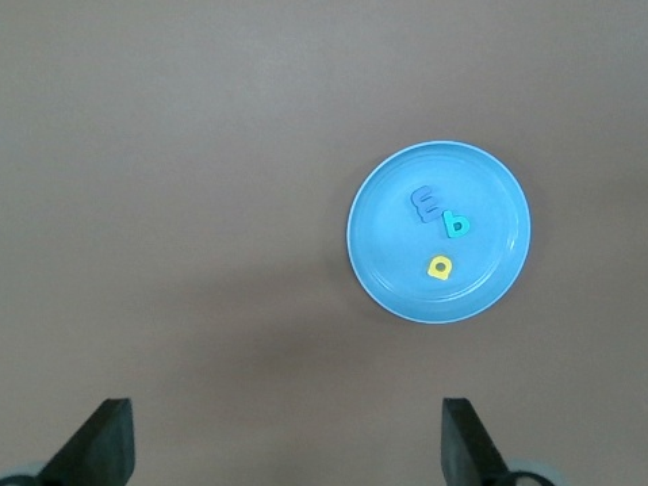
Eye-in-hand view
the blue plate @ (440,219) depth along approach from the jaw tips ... 41.4 centimetres
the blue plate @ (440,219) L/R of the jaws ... right
